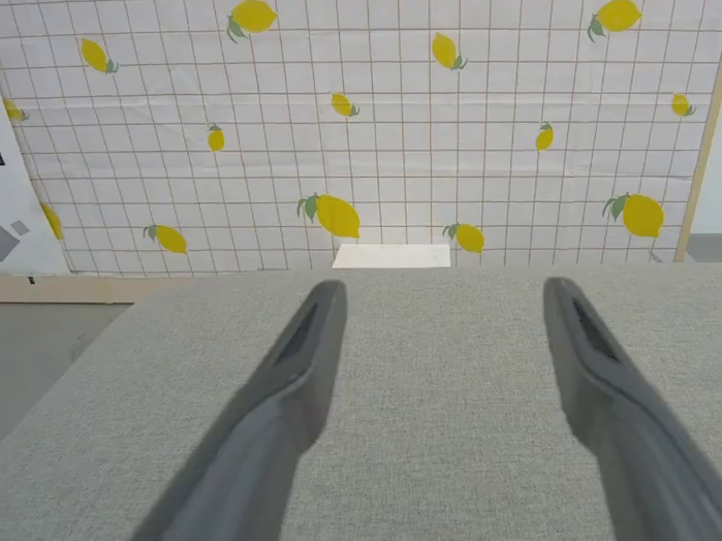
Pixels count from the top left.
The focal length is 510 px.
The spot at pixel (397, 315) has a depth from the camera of 39 cm.
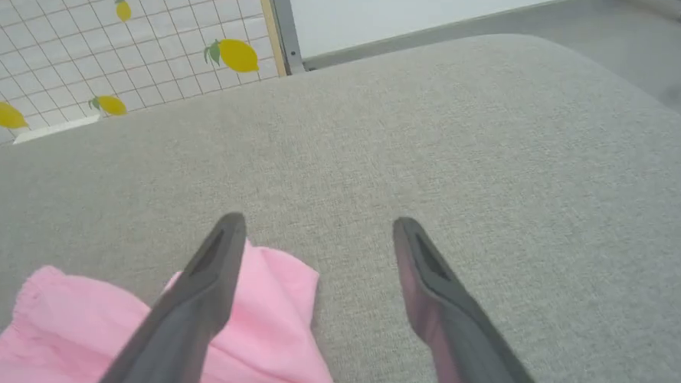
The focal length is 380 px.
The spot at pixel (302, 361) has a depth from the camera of 16 cm.
